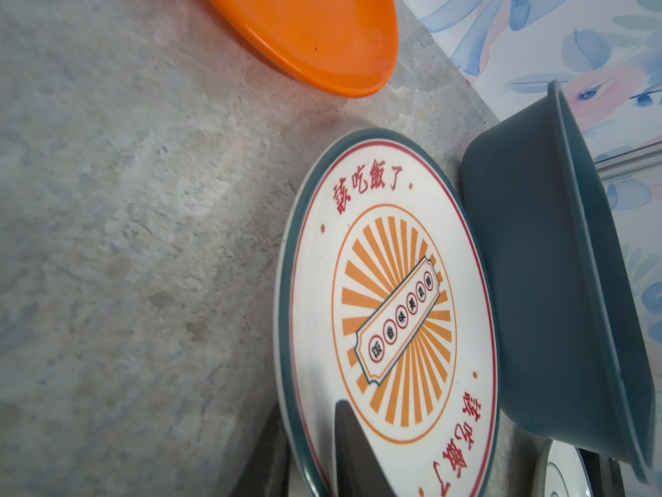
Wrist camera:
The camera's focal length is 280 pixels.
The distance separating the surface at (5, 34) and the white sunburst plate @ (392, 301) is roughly 157 mm.
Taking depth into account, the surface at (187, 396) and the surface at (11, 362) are 39 mm apart.
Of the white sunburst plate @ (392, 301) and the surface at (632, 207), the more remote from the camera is the surface at (632, 207).
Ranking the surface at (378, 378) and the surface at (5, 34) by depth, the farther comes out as the surface at (378, 378).
